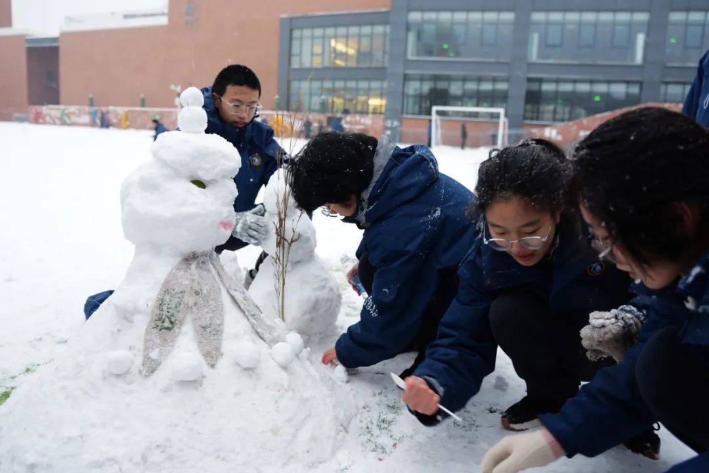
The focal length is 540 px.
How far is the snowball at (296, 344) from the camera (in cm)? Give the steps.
Edge pixels: (289, 332), (301, 352)
Real size ~ 8.6 cm
Apparent size = sqrt((301 - 289)**2 + (352 - 332)**2) = 23 px
Depth = focal length * real size / apparent size = 540 * 8.6 / 23 = 201.9 cm
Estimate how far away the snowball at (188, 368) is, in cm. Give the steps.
Edge pixels: (173, 370), (203, 370)
Real size ~ 9.0 cm
Apparent size = 203 - 173 = 30 px
Depth = focal length * real size / apparent size = 540 * 9.0 / 30 = 162.0 cm
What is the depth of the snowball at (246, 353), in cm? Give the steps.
Edge pixels: (246, 340), (246, 369)
Real size ~ 9.2 cm
Apparent size = 369 - 340 = 29 px
Depth = focal length * real size / apparent size = 540 * 9.2 / 29 = 171.3 cm
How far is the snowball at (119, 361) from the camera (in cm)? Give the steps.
Edge pixels: (106, 362), (133, 362)
Real size ~ 8.0 cm
Apparent size = 133 - 106 = 27 px
Depth = focal length * real size / apparent size = 540 * 8.0 / 27 = 160.0 cm
